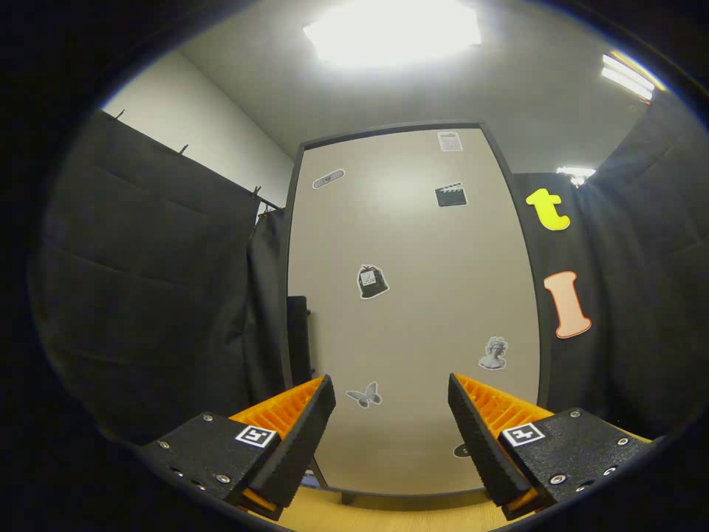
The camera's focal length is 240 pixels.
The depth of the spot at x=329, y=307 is 339 millimeters.
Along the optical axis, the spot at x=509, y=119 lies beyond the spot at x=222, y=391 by 536 millimeters.
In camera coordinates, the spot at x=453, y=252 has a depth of 299 millimeters.
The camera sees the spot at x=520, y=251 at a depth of 265 millimeters.
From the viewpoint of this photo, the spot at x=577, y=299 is 637 millimeters away.
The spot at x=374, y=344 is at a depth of 303 millimeters.
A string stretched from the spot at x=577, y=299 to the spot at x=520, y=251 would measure 799 millimeters.
